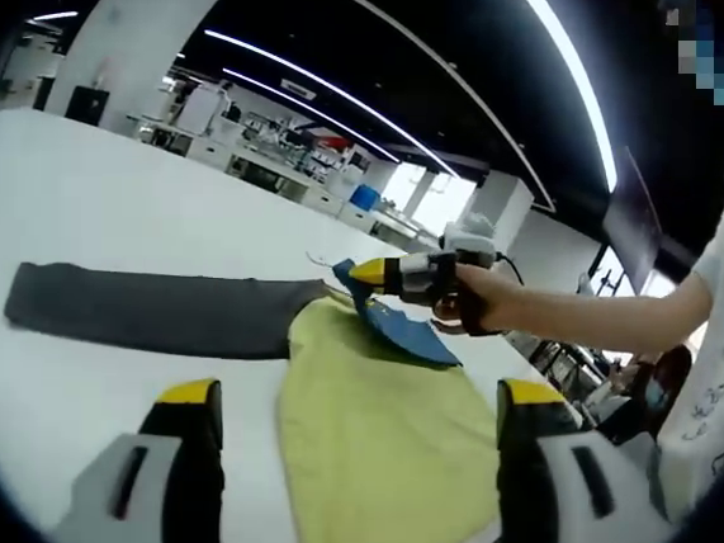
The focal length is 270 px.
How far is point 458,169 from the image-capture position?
530.3 cm

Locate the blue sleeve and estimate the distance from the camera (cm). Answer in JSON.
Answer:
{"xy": [408, 334], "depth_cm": 46.7}

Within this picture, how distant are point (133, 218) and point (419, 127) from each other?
536.8 centimetres

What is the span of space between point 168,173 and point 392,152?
5.91m

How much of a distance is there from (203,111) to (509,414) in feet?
8.47

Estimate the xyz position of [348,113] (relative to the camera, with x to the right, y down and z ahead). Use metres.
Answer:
(-0.314, -3.703, 5.485)

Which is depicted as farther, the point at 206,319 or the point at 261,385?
the point at 206,319

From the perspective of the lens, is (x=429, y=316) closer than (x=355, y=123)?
Yes

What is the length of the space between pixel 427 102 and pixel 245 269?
436.6cm

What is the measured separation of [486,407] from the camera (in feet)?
1.17

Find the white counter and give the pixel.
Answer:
(93, 215)

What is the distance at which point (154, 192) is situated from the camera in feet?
1.38

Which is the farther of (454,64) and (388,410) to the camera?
(454,64)

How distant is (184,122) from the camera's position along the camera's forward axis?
1.65m

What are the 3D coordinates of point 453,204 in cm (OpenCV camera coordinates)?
(198.4, -143.9, 543.5)

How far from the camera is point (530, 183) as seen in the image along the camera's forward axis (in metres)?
4.00

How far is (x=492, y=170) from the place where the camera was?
4474 mm

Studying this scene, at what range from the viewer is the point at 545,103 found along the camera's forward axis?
1.97m

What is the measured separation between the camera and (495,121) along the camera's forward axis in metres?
2.81
